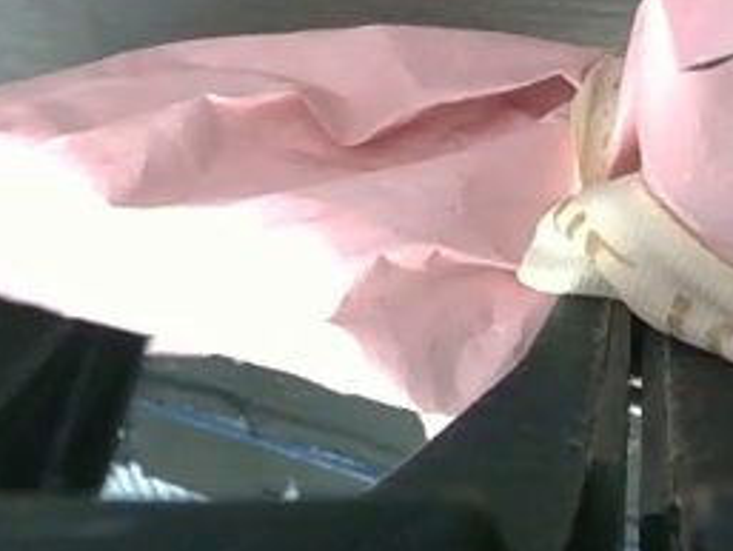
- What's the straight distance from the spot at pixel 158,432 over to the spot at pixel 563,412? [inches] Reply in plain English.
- Approximately 16.6 inches.
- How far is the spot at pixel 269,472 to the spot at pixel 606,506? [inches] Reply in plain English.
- Approximately 15.7 inches.
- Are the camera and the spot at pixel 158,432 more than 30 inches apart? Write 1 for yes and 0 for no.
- 0
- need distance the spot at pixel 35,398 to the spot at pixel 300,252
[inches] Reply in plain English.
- I'd say 6.4 inches.
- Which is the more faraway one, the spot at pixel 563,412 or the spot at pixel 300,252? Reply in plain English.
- I'd go with the spot at pixel 300,252.
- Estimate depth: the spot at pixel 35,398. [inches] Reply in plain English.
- I'd estimate 11.8 inches.
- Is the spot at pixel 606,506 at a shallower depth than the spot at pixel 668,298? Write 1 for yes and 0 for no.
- 1
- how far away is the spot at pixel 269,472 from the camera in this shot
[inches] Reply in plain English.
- About 18.6 inches.
